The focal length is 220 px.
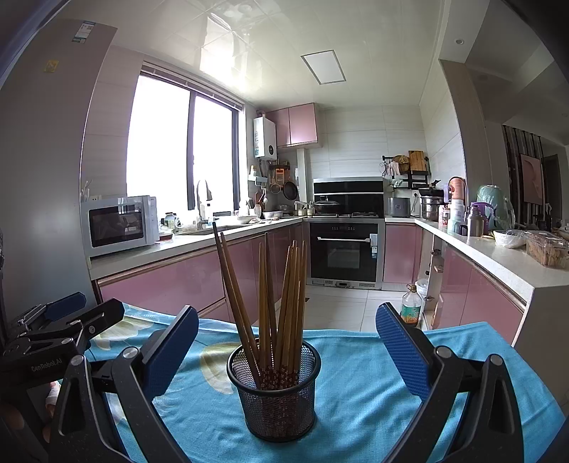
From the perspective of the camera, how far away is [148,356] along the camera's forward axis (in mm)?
64

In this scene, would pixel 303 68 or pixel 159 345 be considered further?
pixel 303 68

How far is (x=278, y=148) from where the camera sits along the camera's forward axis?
2679mm

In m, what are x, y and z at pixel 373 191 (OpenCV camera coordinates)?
(1.043, -0.662, 2.407)

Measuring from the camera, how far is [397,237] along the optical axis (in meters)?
2.01

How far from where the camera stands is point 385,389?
0.728 feet

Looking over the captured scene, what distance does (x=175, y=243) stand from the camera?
101.2cm

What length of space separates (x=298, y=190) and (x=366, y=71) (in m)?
1.78

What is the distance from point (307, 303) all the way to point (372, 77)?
2.42 meters

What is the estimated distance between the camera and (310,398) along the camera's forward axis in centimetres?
17.5

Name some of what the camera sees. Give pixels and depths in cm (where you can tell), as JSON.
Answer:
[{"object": "black wire-mesh holder", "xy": [275, 394]}, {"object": "built-in black oven", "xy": [343, 251], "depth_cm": 229.7}, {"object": "white microwave", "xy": [118, 225], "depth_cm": 77.8}]

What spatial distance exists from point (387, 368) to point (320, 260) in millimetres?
2175

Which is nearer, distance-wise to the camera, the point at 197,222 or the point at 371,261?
the point at 197,222

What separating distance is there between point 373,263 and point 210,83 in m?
2.52

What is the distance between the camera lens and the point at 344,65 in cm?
146.4

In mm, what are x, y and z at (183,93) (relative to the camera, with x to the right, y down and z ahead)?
(-954, -1418, 1492)

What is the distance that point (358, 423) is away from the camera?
178mm

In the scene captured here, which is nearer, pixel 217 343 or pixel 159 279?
pixel 217 343
